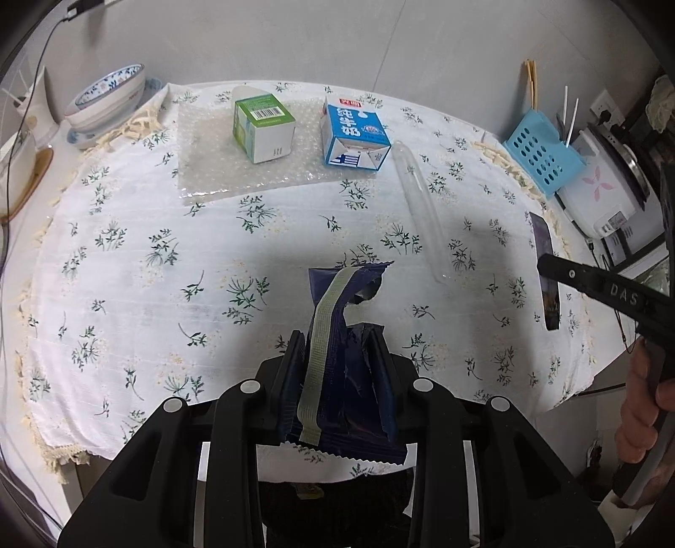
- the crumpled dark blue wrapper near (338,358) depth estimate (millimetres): 104
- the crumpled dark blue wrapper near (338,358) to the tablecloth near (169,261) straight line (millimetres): 190
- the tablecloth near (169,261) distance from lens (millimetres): 205
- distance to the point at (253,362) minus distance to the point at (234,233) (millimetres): -40
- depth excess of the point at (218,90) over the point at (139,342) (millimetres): 150
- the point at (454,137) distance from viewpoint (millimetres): 388
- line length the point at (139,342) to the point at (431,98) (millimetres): 585
